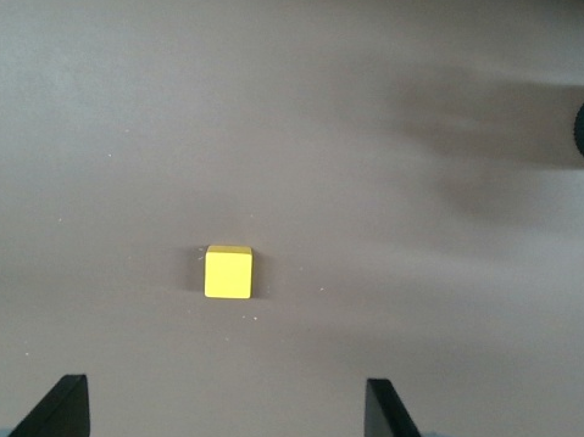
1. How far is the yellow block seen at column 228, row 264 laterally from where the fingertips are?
The off-center distance of the yellow block seen at column 228, row 264 from the gripper centerline is 2.3 cm left.
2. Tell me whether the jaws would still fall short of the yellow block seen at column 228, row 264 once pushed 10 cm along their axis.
Yes.
